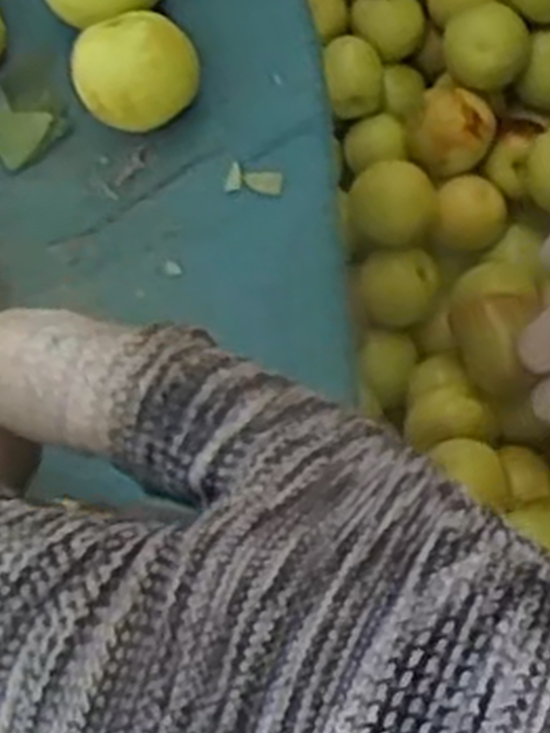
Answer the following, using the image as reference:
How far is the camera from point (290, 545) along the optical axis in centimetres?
15.7

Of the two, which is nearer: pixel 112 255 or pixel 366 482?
pixel 366 482

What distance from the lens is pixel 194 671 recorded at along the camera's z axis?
5.91 inches

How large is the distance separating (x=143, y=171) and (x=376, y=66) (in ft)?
0.70

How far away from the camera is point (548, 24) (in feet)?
1.77

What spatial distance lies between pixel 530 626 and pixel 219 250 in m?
0.23

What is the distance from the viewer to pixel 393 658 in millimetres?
154

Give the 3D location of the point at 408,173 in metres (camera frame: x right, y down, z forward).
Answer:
(0.057, -0.083, 0.527)

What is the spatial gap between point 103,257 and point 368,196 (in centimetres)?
18.6

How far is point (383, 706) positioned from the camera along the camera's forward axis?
153 mm

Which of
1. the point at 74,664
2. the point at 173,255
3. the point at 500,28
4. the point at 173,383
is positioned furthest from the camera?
the point at 500,28

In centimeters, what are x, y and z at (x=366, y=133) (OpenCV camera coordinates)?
(4.1, -10.6, 56.0)

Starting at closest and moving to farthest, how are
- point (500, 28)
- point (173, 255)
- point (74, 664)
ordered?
point (74, 664), point (173, 255), point (500, 28)

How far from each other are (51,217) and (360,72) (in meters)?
0.22

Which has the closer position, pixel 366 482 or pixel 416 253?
pixel 366 482

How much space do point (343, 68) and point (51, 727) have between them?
17.48 inches

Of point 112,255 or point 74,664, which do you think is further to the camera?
point 112,255

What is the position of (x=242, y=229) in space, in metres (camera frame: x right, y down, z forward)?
(-0.009, -0.040, 0.369)

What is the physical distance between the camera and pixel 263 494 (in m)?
0.16

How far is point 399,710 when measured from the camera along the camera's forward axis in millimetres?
153

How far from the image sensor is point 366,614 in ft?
0.51

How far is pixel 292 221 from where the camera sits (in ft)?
1.21
